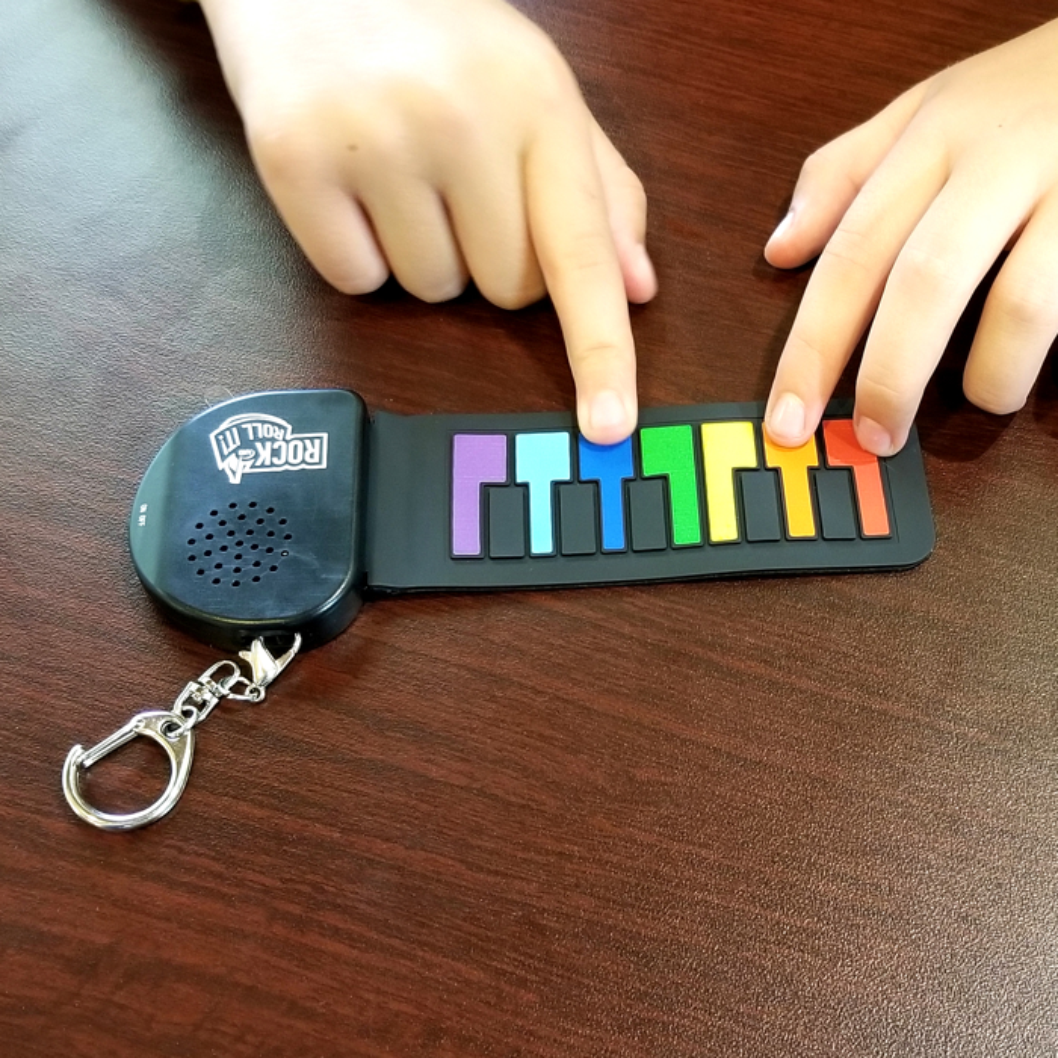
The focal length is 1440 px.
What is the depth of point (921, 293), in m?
0.309
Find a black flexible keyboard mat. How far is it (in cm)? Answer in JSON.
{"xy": [634, 501], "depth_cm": 31.3}
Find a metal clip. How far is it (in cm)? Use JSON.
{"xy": [171, 735], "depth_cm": 29.3}
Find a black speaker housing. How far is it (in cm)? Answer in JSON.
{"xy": [259, 517], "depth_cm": 30.6}
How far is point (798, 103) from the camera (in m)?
0.374
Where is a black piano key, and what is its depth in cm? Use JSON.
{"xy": [578, 520], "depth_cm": 31.1}
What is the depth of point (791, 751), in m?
0.291
